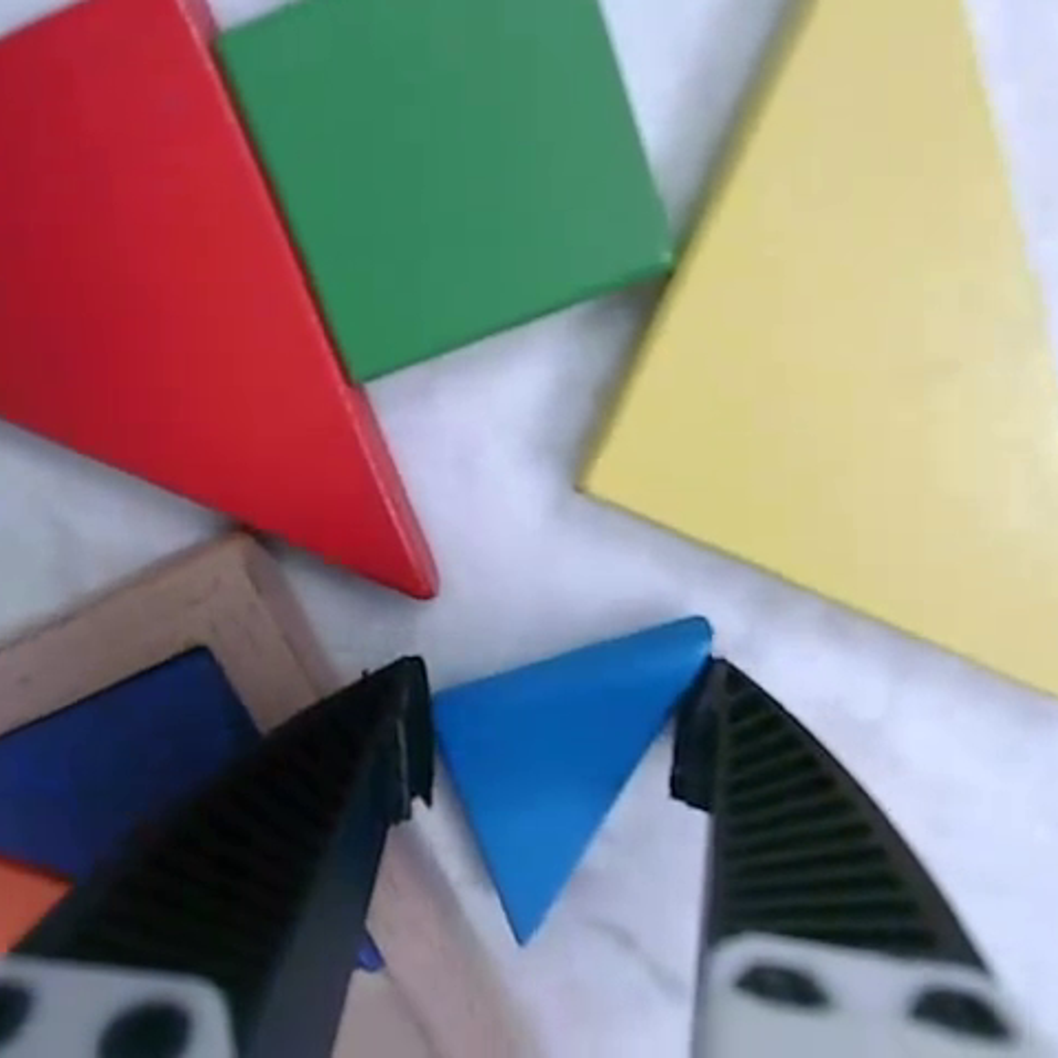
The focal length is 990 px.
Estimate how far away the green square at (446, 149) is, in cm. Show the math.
True size: about 3.2 cm
Edge pixels: (280, 209), (624, 85)
Apparent size = sqrt((624 - 280)^2 + (209 - 85)^2) = 366 px
Depth = focal length * true size / apparent size = 990 * 3.2 / 366 = 8.7 cm
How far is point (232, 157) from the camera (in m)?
0.086
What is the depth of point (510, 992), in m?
0.133
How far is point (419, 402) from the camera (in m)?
0.102
